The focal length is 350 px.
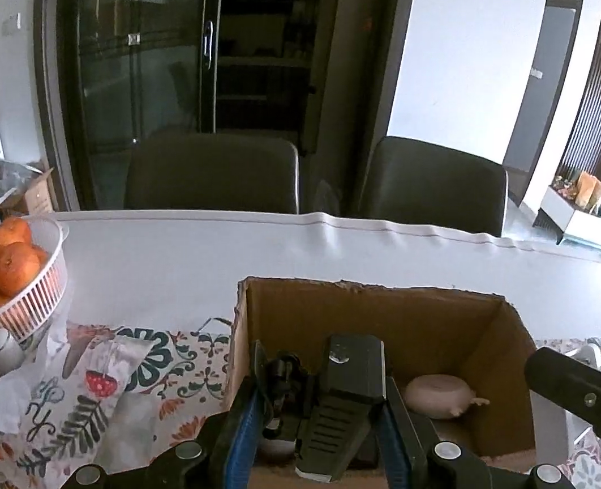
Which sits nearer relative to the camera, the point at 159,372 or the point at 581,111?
the point at 159,372

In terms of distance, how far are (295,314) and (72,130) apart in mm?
1697

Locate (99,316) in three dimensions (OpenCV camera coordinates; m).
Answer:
(-0.273, 0.087, 0.409)

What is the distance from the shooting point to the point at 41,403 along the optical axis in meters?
0.227

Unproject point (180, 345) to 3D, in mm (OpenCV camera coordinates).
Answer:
(-145, 116, 386)

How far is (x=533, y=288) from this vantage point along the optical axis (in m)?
0.542

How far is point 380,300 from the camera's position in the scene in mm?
270

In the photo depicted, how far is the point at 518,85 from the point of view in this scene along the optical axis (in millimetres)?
1225

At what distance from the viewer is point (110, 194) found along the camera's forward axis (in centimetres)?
162.7

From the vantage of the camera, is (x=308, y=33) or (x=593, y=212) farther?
(x=308, y=33)

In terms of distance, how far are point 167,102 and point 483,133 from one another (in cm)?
140.4

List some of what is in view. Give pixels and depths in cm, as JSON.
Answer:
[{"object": "white slatted plastic basket", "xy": [33, 304], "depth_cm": 35.4}, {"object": "crumpled floral-print cloth", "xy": [84, 395], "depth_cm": 26.0}, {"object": "small stub", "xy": [440, 395], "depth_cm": 28.8}, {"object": "brown open-topped cardboard box", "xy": [378, 321], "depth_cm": 28.5}]

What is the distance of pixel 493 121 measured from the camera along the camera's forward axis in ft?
4.386

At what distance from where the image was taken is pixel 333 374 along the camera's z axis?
9.6 centimetres

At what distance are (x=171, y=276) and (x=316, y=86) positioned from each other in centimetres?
131.9

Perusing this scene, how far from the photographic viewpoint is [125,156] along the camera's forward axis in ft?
4.980

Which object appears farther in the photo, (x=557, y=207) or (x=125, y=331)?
(x=557, y=207)

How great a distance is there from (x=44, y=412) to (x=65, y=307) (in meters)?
0.224
